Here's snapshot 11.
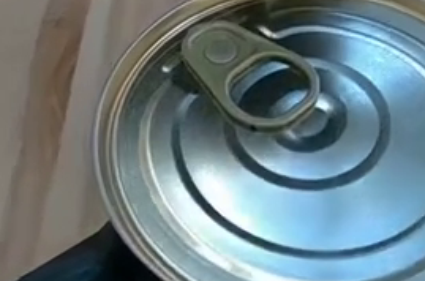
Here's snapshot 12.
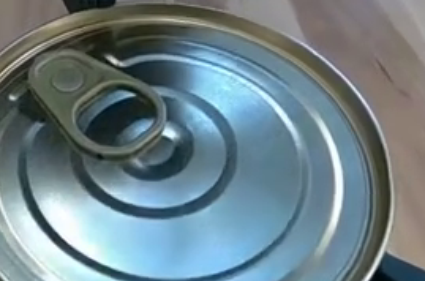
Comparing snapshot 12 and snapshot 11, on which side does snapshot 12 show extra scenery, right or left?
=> right
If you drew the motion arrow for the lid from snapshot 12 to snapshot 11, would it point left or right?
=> right
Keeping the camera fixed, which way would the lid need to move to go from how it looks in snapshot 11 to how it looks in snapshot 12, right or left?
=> left
